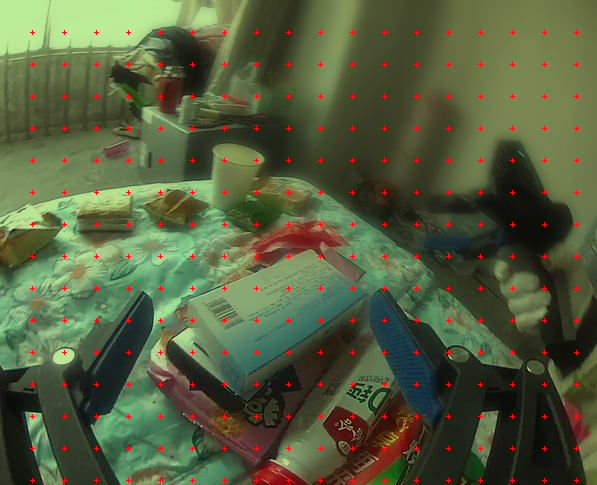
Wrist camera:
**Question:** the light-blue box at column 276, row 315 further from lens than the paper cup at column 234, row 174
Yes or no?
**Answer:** No.

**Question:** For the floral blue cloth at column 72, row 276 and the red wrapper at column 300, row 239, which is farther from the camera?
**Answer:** I'd go with the red wrapper.

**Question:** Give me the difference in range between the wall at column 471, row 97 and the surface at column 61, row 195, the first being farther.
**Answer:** 312 mm farther.

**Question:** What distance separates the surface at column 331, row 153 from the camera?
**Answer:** 1535 mm, roughly.

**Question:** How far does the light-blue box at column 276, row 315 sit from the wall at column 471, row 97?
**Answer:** The distance is about 1726 mm.

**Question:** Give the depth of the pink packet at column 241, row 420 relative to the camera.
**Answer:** It's roughly 184 mm from the lens.

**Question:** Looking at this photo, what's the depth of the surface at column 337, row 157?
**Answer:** Close to 1604 mm.

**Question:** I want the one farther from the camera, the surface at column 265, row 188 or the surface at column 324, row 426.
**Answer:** The surface at column 265, row 188 is further.

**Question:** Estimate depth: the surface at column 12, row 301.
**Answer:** It's roughly 188 mm from the lens.

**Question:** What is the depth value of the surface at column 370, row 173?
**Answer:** 1857 mm.

